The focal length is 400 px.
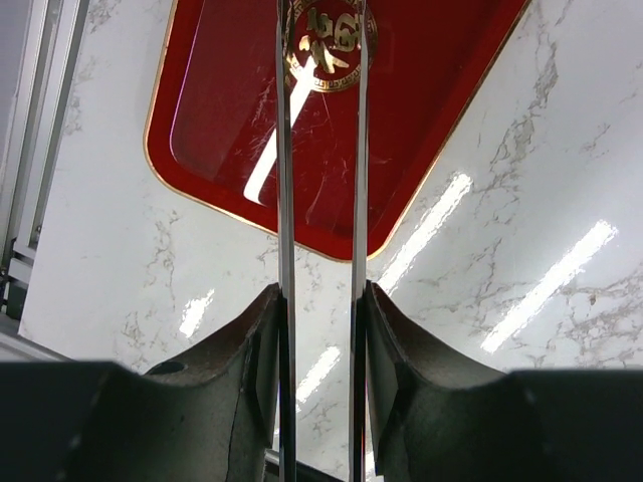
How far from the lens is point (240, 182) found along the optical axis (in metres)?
0.268

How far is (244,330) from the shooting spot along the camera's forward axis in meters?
0.096

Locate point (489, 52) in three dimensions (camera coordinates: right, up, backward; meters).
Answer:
(0.089, 0.104, -0.214)

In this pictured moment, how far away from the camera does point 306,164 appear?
0.258 metres

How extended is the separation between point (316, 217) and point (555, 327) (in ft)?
0.660

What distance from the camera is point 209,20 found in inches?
8.83

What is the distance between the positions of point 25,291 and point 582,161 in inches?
17.85

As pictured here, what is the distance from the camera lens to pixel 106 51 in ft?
0.790

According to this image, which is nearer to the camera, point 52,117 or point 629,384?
point 629,384

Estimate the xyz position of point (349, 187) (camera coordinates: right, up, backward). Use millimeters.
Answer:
(15, 37, -262)

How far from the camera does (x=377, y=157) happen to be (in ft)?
0.825

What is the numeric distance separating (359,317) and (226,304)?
0.215 metres

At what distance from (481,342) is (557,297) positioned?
0.065 m

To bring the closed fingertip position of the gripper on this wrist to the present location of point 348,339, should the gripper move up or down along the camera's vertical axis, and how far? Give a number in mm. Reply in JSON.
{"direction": "down", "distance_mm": 61}

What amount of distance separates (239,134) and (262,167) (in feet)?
0.084

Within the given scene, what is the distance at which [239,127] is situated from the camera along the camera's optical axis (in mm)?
251

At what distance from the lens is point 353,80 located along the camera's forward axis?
0.233 meters

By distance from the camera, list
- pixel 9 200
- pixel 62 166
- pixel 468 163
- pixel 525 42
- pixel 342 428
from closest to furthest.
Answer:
pixel 525 42
pixel 468 163
pixel 62 166
pixel 9 200
pixel 342 428

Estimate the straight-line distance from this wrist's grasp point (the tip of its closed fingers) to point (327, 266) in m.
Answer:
0.145

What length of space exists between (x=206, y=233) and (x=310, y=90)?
0.128 m

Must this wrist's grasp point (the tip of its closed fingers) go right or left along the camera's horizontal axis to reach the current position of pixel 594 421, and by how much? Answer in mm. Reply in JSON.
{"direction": "right", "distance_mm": 23}

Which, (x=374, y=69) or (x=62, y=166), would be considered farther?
(x=62, y=166)

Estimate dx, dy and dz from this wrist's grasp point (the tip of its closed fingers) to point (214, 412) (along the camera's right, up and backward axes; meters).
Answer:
(-0.012, -0.002, 0.102)

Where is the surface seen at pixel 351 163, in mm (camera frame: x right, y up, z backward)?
(15, 51, -255)

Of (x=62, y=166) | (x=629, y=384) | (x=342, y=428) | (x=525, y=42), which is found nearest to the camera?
(x=629, y=384)

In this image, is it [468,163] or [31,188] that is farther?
[31,188]

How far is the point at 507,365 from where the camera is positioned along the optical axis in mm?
319
